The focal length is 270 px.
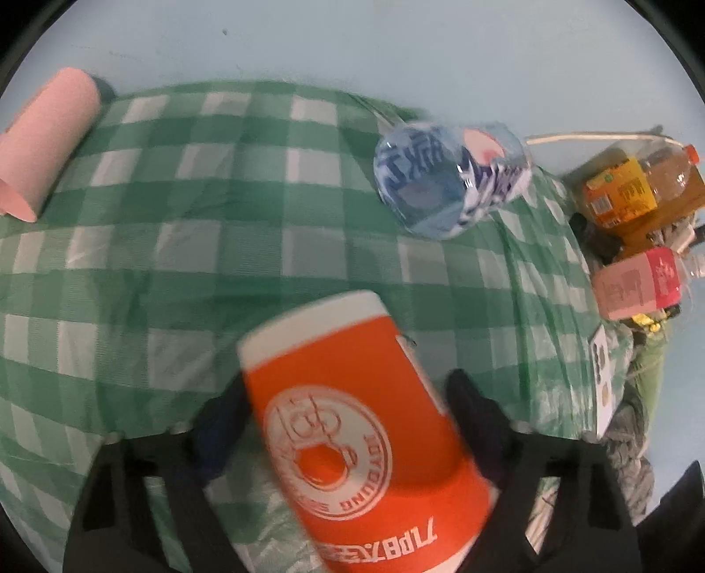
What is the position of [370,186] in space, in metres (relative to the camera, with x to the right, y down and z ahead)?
(0.013, -0.072, 0.168)

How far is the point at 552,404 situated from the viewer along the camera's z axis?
184mm

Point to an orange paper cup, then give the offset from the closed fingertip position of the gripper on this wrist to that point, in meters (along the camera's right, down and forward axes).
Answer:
(353, 423), offset (0.001, 0.004, -0.054)

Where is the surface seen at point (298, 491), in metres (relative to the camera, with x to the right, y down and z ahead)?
(-0.018, 0.068, 0.075)

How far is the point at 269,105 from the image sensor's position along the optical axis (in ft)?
0.52

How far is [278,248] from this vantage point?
5.46 inches

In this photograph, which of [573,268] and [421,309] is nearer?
[421,309]

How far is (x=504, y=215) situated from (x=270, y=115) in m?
0.21

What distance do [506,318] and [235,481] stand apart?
0.689 ft

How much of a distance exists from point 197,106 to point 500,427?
0.834ft

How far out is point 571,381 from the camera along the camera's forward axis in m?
0.20

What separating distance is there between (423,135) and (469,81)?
151 millimetres

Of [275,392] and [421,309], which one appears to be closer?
[275,392]

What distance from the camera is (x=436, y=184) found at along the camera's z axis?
12.3 cm

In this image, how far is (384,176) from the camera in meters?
0.15

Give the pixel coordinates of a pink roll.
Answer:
[40,146]

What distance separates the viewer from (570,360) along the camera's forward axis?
203 mm

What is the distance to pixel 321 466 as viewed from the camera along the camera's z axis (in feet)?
0.24

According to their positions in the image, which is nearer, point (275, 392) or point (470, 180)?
point (275, 392)
